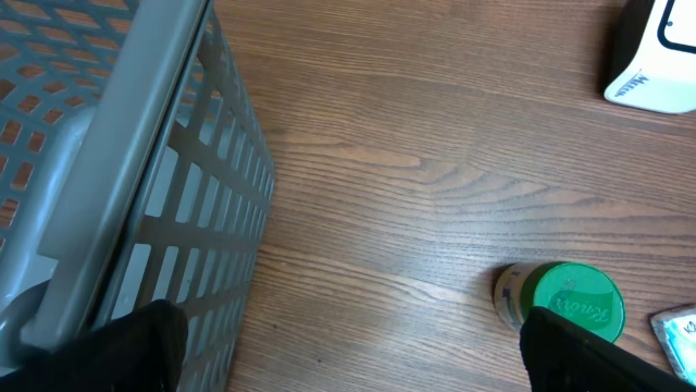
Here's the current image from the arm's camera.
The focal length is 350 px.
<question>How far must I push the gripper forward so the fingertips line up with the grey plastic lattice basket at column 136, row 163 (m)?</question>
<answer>0.009 metres.</answer>
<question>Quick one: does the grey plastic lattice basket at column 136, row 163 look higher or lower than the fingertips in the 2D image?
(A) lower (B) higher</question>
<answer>B</answer>
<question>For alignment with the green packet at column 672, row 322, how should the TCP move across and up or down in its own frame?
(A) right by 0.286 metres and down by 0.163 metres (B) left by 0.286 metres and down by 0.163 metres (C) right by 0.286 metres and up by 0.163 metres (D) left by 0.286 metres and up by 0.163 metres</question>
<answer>A</answer>
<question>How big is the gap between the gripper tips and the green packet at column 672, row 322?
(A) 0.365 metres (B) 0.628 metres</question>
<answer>A</answer>
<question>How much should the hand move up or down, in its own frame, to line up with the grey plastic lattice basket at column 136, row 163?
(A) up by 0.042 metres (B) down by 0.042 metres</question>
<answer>A</answer>
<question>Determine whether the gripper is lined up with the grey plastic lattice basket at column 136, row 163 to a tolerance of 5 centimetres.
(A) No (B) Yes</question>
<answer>A</answer>
